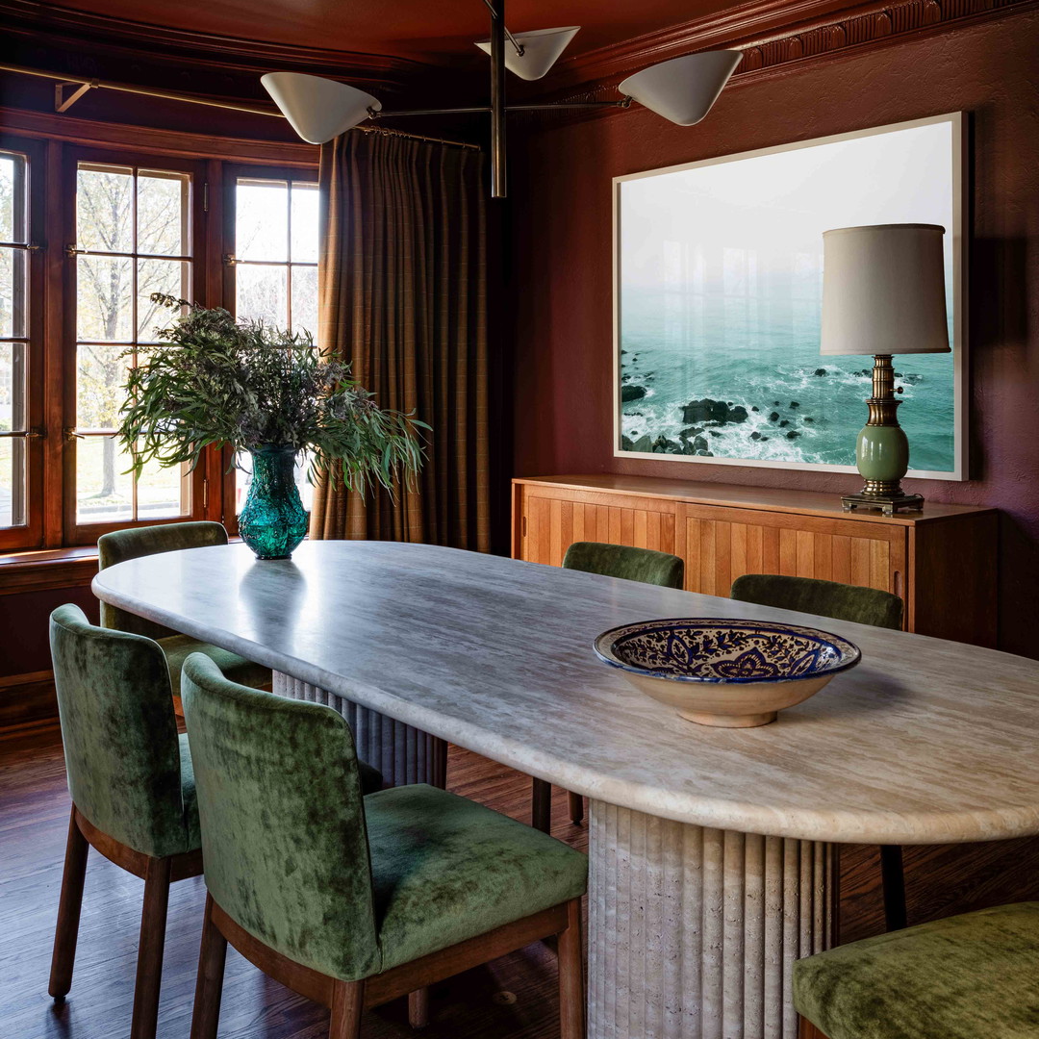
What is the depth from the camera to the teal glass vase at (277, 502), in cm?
298.0
